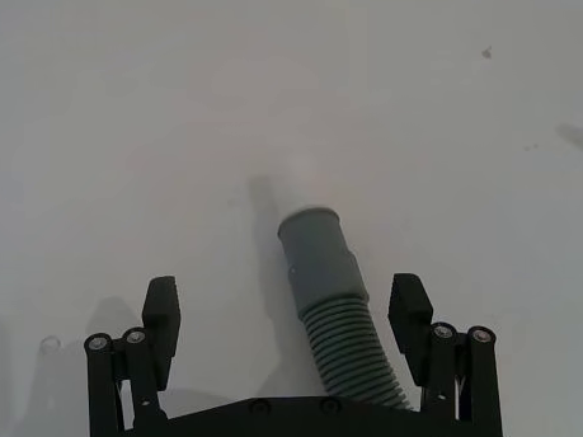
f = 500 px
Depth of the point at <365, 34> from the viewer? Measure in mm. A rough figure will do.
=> 266 millimetres.
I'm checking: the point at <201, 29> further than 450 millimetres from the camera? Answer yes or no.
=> No.
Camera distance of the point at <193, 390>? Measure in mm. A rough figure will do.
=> 172 millimetres.
